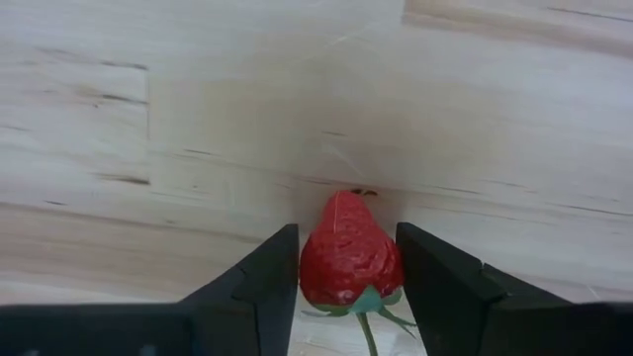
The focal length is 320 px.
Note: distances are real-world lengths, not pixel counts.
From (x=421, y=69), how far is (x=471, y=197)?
0.046m

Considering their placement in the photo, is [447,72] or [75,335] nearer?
[75,335]

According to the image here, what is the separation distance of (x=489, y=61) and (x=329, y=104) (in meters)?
0.047

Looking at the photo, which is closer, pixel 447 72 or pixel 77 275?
pixel 447 72

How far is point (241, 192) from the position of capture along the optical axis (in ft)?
0.352

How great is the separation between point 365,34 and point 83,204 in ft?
0.354

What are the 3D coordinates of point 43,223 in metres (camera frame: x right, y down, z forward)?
(-0.097, 0.015, 0.112)

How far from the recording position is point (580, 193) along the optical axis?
0.350 ft

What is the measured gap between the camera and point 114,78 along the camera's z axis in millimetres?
94

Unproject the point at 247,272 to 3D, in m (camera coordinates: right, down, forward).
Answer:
(-0.015, 0.020, 0.070)

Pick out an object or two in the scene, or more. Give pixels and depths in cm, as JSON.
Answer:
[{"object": "green leafy cap", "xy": [368, 301], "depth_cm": 8.9}]

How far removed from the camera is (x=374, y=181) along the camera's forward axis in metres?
0.106

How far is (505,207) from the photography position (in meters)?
0.109

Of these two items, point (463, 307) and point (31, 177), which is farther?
point (31, 177)

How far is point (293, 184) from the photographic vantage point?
106 millimetres

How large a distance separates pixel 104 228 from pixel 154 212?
2.1 cm

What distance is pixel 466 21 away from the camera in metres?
0.088

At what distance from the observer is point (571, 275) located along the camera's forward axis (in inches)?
4.67
